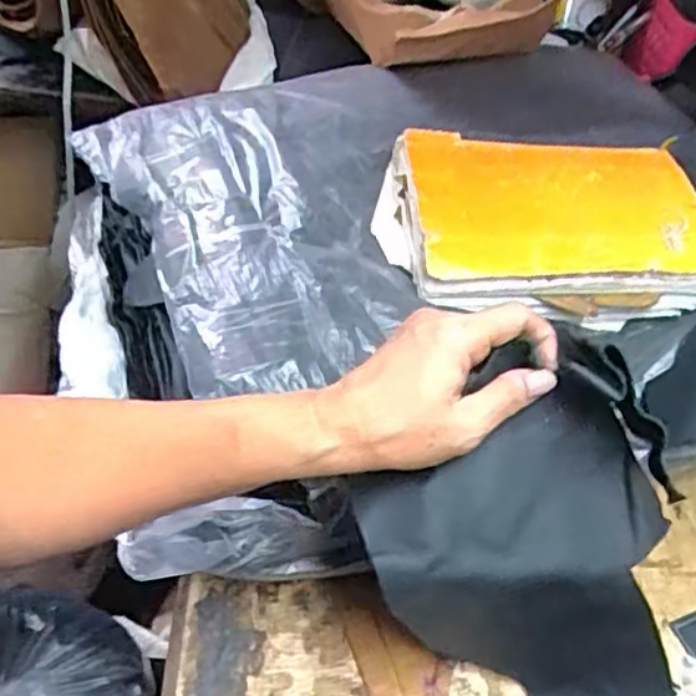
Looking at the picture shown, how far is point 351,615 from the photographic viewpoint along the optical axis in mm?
466

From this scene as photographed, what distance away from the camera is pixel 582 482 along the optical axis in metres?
0.388

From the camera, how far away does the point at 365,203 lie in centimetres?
56.5

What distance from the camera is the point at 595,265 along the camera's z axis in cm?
48.9

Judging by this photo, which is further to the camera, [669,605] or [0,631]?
[0,631]

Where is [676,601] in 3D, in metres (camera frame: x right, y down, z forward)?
(0.214, 0.166, 0.497)

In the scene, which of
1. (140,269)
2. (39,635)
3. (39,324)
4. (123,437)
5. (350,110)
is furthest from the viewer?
(39,324)

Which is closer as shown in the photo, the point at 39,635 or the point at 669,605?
the point at 669,605

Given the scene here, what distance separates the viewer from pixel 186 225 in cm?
51.6

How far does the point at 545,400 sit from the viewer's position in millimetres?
384

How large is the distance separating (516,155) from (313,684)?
38.2 cm

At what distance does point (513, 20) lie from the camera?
0.632 meters

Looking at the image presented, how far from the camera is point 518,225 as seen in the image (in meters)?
0.505

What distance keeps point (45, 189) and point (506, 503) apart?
992 mm

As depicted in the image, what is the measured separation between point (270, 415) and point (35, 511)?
0.112 m

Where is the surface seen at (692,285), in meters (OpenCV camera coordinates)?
(0.222, -0.040, 0.502)

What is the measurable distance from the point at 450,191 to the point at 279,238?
0.121 metres

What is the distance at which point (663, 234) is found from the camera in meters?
0.506

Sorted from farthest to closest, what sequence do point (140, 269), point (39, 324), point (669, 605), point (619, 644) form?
point (39, 324) > point (140, 269) > point (669, 605) > point (619, 644)

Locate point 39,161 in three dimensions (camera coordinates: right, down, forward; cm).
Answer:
(-43.8, -26.4, 111.5)

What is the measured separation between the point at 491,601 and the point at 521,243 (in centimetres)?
22.7

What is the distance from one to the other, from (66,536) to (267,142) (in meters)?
0.353

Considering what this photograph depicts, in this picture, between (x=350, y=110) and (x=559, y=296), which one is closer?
(x=559, y=296)
